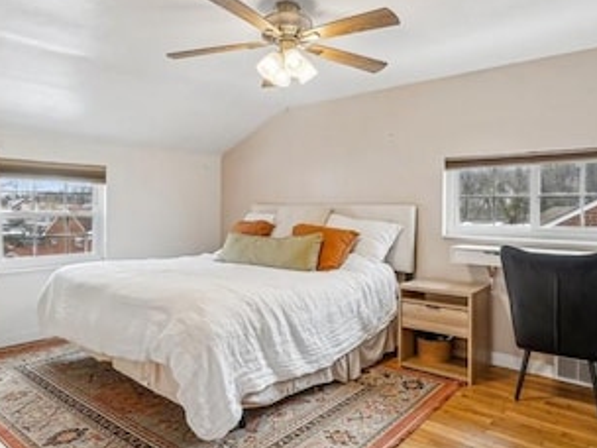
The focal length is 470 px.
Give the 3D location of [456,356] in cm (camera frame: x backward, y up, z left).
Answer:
(-343, -98, -118)

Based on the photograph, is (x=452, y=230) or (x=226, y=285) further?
(x=452, y=230)

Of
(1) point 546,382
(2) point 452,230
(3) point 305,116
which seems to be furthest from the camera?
(3) point 305,116

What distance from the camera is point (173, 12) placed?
8.21 ft

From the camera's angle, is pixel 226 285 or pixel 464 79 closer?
pixel 226 285

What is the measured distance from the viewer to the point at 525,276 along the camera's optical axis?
2.67 m

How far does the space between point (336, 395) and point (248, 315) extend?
0.90 metres

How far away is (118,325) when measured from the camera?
2680 mm

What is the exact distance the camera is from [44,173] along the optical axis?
13.8 ft

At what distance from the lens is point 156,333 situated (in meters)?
2.43

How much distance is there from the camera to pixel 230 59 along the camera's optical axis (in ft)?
11.0

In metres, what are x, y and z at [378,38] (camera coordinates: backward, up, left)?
(-2.84, 1.14, -0.50)

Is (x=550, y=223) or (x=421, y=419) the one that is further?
(x=550, y=223)

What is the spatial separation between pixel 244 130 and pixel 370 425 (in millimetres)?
3452

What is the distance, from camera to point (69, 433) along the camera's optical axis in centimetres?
251

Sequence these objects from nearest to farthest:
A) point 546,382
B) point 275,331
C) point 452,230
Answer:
point 275,331 → point 546,382 → point 452,230

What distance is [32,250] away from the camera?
14.0 feet

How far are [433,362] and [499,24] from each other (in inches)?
88.4

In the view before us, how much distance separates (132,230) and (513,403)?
372 centimetres

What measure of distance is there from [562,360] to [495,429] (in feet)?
3.03

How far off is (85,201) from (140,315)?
96.7 inches

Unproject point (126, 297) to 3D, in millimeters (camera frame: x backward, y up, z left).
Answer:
(-2695, -414, 959)

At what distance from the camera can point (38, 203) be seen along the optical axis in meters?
4.30
